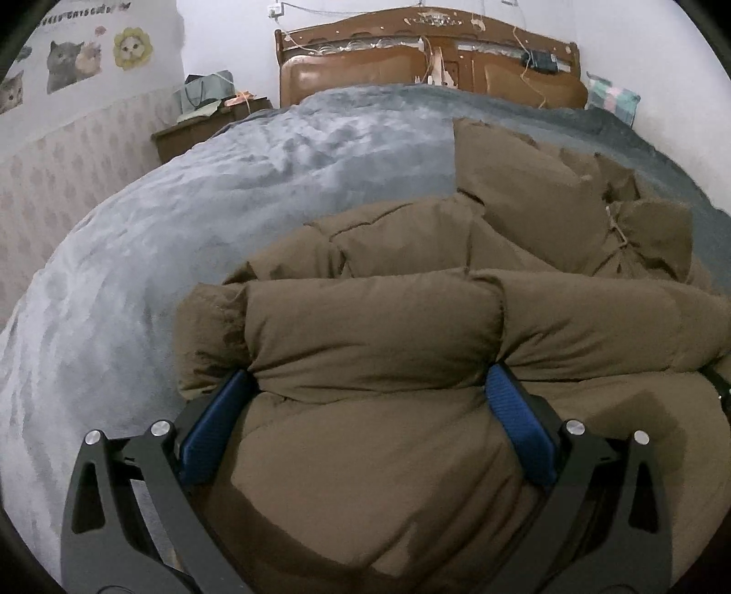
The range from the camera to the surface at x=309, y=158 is 39.0 cm.
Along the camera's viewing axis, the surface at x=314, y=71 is 108.1 cm out.
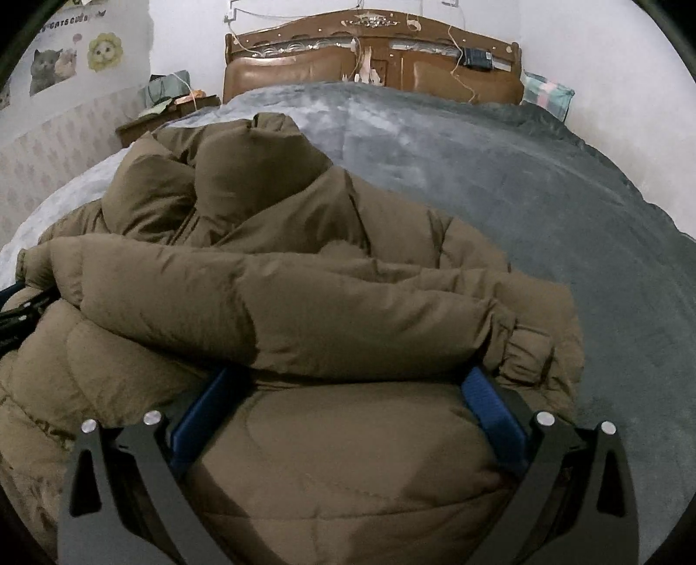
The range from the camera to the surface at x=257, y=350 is 8.6 cm.
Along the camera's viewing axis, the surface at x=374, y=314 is 8.7 cm out.
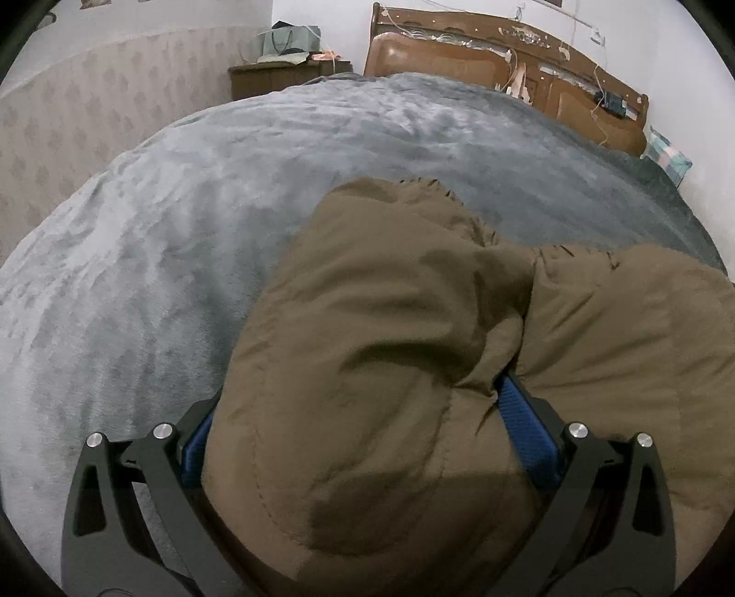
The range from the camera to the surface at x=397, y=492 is 6.2 cm.
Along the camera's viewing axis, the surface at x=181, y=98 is 90.6 cm out.
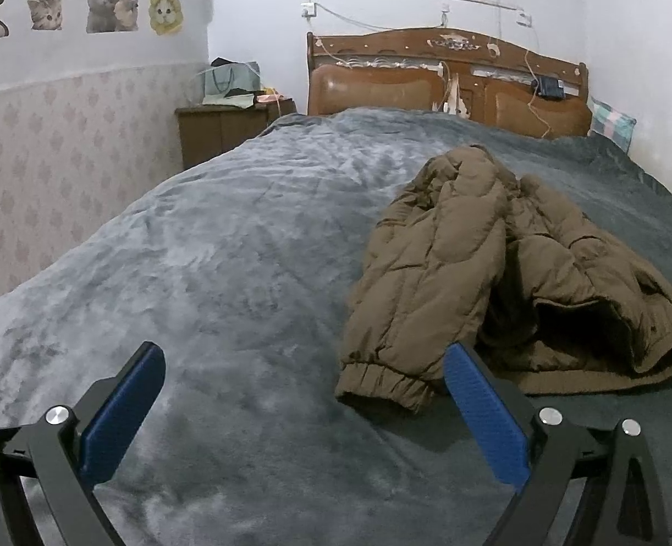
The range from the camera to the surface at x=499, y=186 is 32.6 cm.
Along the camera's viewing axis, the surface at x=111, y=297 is 35.9 cm out.
